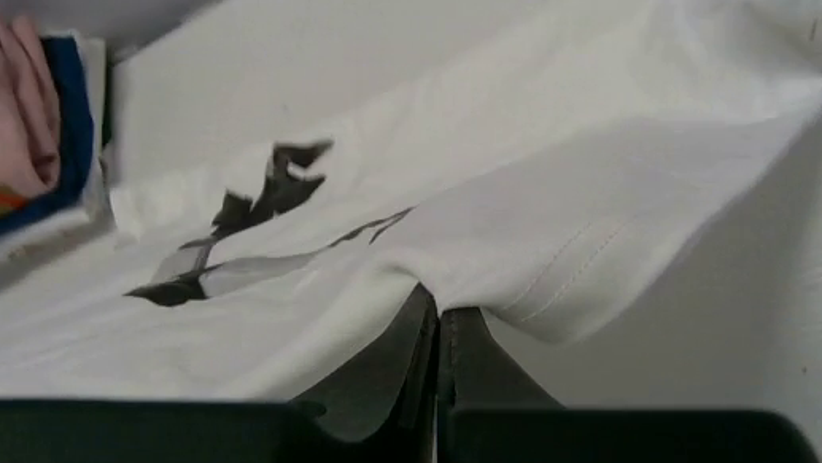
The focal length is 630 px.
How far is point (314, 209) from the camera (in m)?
0.528
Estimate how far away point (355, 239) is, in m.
0.487
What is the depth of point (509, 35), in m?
0.487
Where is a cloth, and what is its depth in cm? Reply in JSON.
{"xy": [10, 96], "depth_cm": 62.0}
